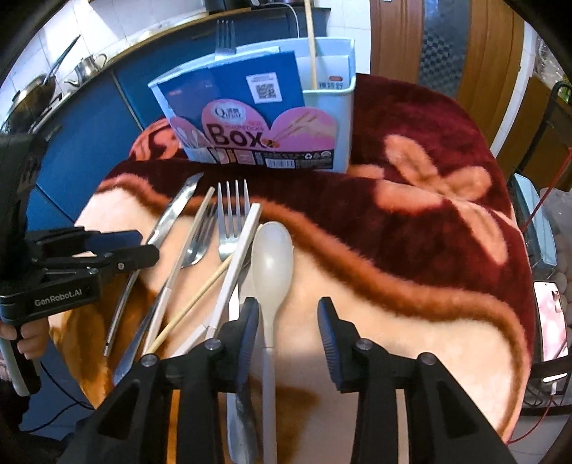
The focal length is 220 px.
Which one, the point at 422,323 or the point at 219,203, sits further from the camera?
the point at 219,203

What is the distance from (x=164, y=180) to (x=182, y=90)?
0.378ft

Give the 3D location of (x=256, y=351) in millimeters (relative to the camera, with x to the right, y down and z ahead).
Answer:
(-18, 63, 121)

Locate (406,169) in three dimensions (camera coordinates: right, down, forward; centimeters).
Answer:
(12.6, -8.3, 19.5)

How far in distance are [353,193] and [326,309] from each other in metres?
0.10

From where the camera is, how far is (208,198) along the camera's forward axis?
16.8cm

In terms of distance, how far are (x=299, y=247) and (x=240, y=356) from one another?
0.09 meters

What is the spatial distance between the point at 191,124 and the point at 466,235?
0.25 meters

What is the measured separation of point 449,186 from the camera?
0.18 meters

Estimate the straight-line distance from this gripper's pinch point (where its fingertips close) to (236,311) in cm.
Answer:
3.3

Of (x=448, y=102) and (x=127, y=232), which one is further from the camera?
(x=448, y=102)

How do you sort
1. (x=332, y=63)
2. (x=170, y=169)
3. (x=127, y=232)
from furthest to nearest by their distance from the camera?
(x=170, y=169) > (x=127, y=232) > (x=332, y=63)

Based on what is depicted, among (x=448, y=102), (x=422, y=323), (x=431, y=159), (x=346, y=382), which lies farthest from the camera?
(x=448, y=102)

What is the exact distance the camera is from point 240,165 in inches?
7.89

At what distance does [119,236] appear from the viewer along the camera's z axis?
0.16 m

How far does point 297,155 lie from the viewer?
0.566 feet

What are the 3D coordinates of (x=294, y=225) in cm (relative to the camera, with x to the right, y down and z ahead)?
(0.5, -1.6, 15.9)

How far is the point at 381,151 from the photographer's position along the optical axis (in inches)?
7.99

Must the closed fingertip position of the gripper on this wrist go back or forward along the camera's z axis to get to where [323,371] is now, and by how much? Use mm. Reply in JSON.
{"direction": "back", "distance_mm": 19}

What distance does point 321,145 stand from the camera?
16.0cm

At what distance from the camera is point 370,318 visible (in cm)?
12.1

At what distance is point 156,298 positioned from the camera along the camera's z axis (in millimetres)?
142

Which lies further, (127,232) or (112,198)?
(112,198)

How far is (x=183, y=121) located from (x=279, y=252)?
0.15m

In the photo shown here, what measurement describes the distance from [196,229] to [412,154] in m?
0.23

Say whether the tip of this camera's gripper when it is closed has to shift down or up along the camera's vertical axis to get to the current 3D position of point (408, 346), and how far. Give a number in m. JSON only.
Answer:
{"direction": "down", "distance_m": 0.023}

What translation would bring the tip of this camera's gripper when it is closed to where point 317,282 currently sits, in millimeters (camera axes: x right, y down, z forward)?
(18, -14, 7)
